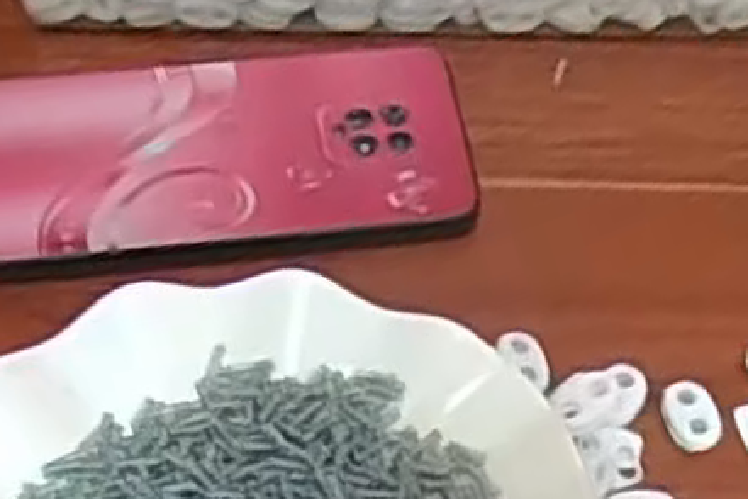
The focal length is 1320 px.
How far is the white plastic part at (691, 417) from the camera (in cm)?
39.5
